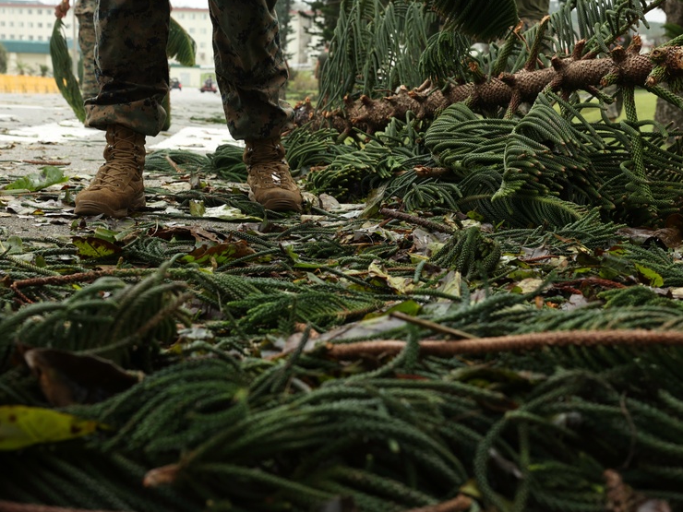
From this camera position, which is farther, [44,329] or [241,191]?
[241,191]

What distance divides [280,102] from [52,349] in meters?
2.25

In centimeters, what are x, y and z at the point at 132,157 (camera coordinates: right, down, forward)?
(-75, -35, 281)

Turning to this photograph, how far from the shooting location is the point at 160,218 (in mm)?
2645

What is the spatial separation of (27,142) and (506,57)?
4017 millimetres

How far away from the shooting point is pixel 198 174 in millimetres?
3564

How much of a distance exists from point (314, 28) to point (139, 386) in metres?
19.7

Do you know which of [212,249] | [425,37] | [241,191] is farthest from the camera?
[425,37]

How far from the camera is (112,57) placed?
2.68 meters

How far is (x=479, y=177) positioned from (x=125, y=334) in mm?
1814

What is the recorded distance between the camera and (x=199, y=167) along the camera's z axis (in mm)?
4068

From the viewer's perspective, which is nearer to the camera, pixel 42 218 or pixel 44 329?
pixel 44 329

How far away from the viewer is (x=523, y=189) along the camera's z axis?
2.42m

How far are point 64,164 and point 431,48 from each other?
2160 mm

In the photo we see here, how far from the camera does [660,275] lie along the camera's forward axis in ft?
5.79

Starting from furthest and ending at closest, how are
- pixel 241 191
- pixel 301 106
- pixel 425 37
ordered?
pixel 301 106 > pixel 425 37 > pixel 241 191

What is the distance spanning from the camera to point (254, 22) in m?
2.76

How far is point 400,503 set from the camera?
0.83 metres

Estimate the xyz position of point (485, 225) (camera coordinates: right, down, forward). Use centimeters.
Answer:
(48, -10, 256)

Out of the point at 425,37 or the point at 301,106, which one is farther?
the point at 301,106

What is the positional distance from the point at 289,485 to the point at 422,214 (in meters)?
1.89

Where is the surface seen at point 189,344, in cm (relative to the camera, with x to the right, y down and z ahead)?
(-23, 14, 120)

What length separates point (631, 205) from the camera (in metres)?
2.51
